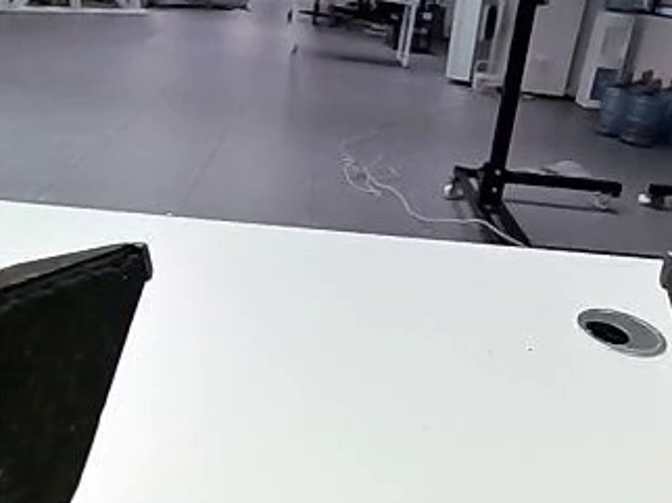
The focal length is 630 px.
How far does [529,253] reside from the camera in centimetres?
51.4

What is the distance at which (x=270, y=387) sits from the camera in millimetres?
336

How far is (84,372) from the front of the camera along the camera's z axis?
86 mm

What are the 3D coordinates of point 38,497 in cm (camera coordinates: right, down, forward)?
(-3.3, 2.7, 7.8)

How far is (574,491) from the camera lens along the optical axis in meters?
0.282

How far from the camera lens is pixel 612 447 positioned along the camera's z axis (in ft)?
1.011

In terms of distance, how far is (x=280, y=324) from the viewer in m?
0.388

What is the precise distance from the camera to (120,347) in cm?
9.6

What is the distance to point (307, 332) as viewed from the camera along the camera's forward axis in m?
0.383

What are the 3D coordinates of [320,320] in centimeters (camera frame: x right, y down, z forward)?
(-0.9, 4.2, 39.7)

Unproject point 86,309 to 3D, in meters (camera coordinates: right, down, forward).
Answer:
(-0.031, 0.007, 0.086)

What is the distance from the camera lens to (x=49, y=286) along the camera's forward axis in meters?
0.079

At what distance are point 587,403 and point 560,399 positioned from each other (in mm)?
15
